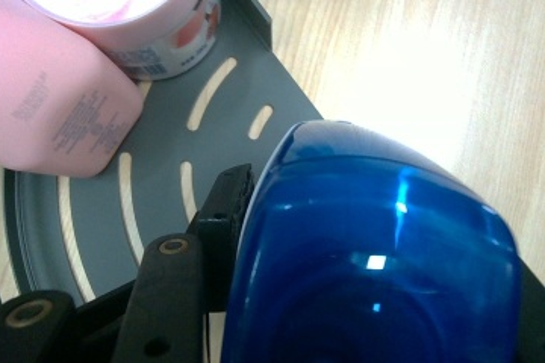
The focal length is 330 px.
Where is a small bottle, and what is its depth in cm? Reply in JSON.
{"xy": [52, 102], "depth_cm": 13.7}
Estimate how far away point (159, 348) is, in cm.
5.3
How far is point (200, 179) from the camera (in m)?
0.215
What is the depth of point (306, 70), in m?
0.222
